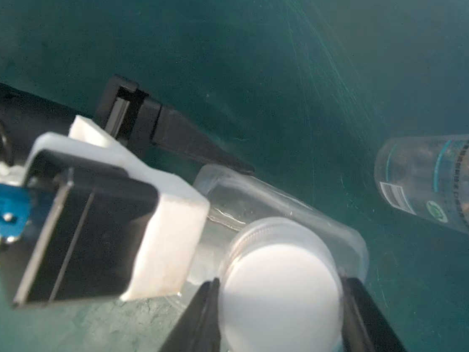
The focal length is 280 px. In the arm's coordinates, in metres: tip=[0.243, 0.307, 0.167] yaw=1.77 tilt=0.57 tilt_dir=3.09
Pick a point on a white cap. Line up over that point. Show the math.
White cap: pixel (278, 321)
Going straight down, the gripper lands at: (271, 298)
Offset right in the picture ≈ 0.001 m
Offset up in the picture ≈ -0.002 m
Picture right, in the arm's axes = (cos(yaw), sin(yaw)) = (cos(1.77), sin(1.77)) = (-0.198, 0.980)
Picture up, in the arm's axes = (-sin(yaw), cos(yaw)) = (-0.980, -0.198)
Move = offset right · picture right + offset up · picture up = 0.001 · (-0.198, 0.980) + (-0.002) · (-0.980, -0.198) = (0.002, 0.001) m
New position = tip + move = (0.243, 0.307) + (0.002, 0.001) = (0.245, 0.308) m
Length of the move = √(0.002² + 0.001²) = 0.002 m
Lined up already (within 0.02 m)? 0.002 < 0.02, so yes
